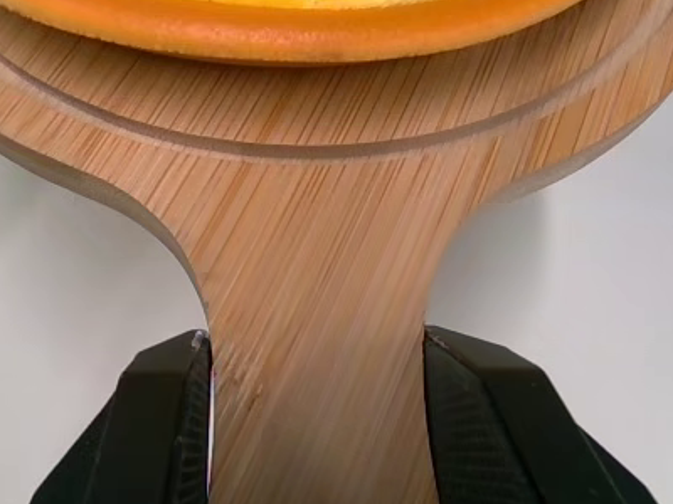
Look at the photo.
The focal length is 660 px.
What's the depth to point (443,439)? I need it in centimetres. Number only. 8.6
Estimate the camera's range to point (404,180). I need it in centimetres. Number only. 10.8
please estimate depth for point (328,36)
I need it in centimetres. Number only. 9.8
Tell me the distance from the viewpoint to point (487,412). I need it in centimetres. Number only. 7.3
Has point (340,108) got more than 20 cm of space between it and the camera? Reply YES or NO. NO
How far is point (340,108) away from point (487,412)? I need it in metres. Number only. 0.058
